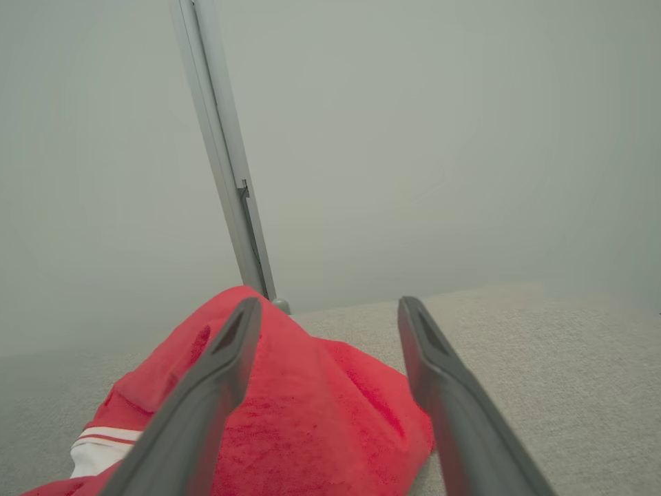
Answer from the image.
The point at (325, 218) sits 69.4 centimeters from the camera.
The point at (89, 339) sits 75.0 centimeters from the camera.
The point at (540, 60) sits 61.9 centimeters from the camera.
